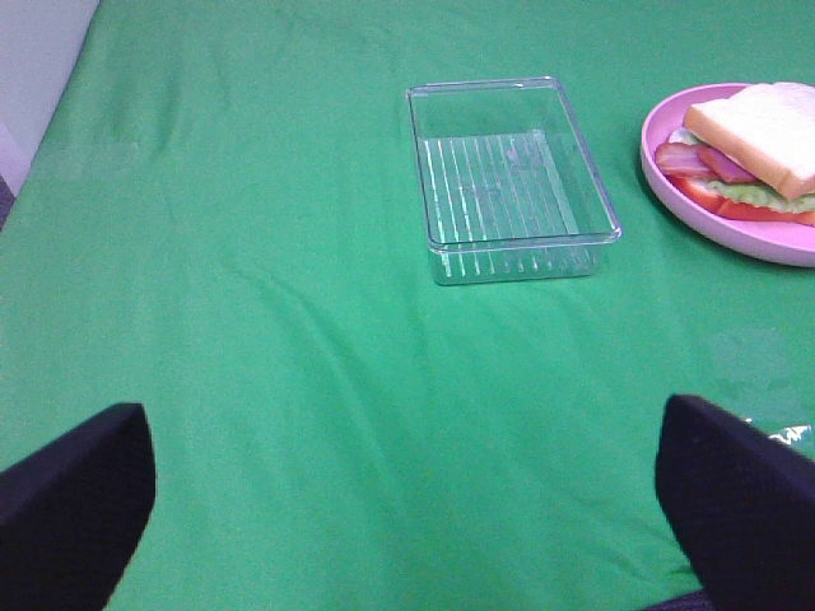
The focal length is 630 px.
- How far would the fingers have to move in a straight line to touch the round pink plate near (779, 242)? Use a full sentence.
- The round pink plate near (779, 242) is located 42.8 centimetres from the end effector's fingertips.
